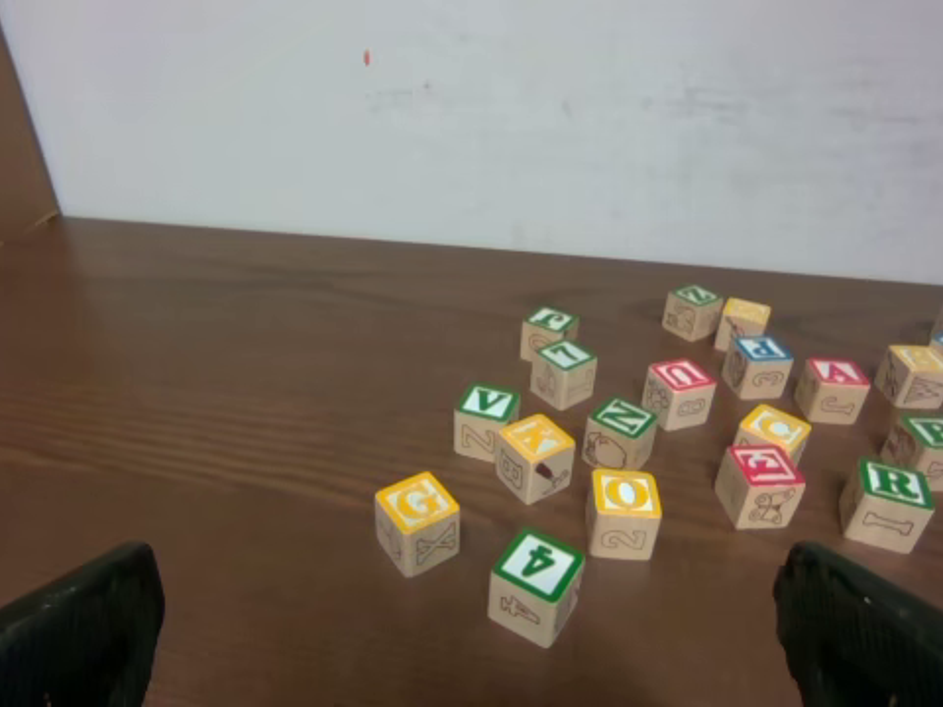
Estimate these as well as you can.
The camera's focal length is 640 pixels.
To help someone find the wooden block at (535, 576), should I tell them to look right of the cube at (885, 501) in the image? No.
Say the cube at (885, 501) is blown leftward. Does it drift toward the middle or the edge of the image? The middle.
